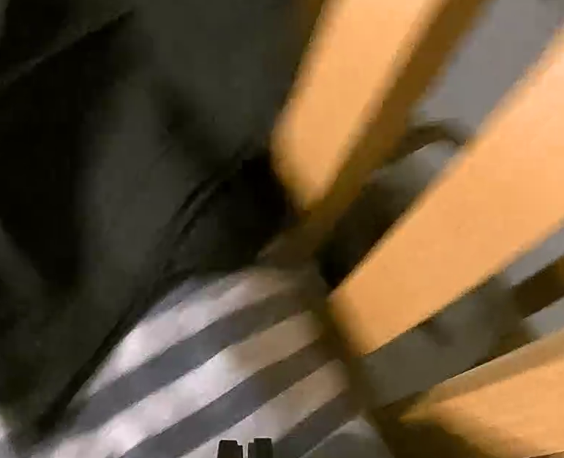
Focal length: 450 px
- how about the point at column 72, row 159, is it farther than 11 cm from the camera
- Yes.
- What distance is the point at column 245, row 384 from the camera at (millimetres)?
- Approximately 158 mm.
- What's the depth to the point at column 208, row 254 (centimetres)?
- Approximately 17.7 cm.
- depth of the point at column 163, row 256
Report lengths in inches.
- Approximately 6.7 in.
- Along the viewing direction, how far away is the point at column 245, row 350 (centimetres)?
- Approximately 16.6 cm.
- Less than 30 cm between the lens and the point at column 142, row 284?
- Yes.
